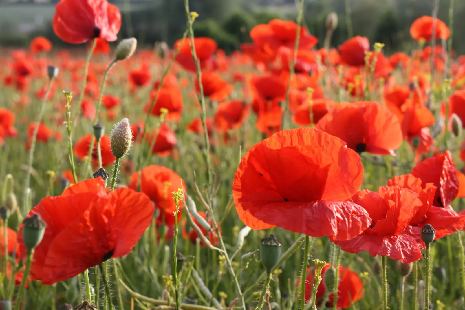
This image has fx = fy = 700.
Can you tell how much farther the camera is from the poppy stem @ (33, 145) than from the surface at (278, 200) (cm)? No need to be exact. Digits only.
24
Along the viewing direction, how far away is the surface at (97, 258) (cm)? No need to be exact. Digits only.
35
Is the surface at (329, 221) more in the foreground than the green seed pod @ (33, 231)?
nope
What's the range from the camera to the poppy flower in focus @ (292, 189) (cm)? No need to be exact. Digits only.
37
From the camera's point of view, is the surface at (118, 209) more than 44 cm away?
nope
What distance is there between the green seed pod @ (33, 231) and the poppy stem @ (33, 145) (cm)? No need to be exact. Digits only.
33
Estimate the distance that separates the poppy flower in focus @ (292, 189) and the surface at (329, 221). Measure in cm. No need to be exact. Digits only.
3
